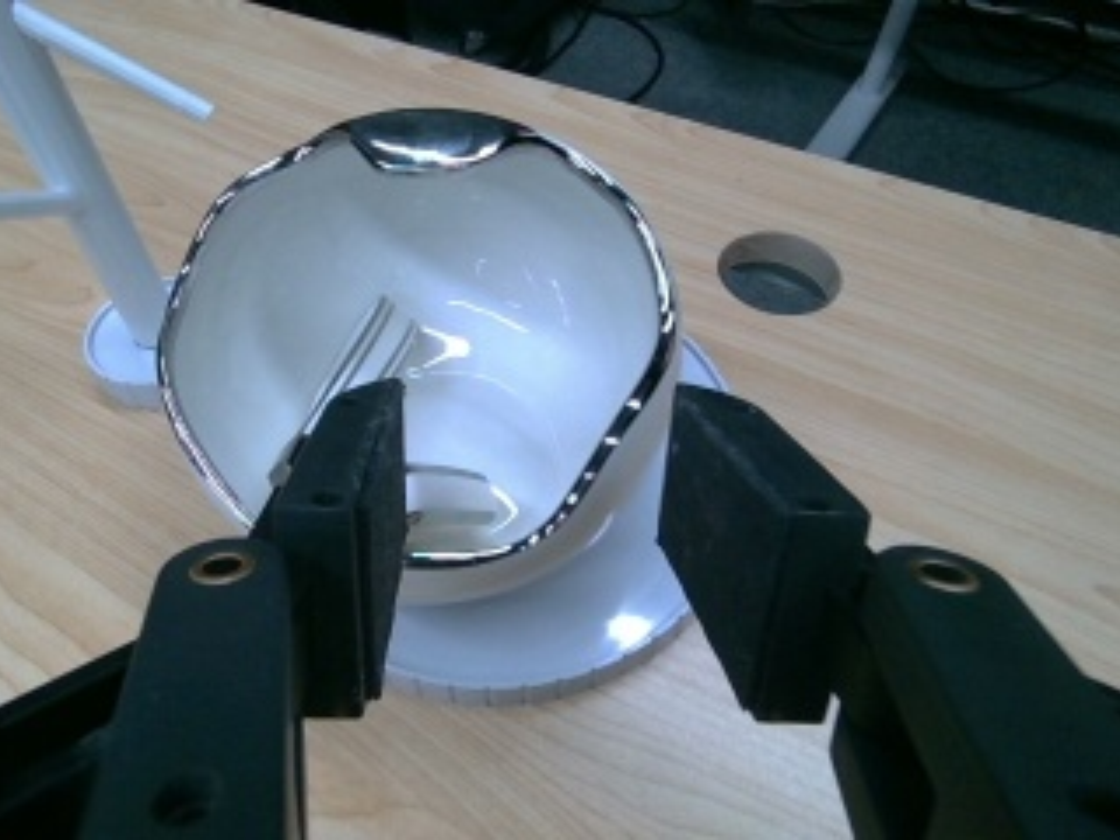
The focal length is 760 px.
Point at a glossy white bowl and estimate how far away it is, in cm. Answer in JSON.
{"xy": [432, 253], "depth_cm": 24.9}
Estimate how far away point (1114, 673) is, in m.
0.218
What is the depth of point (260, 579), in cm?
6.8
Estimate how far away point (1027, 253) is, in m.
0.317
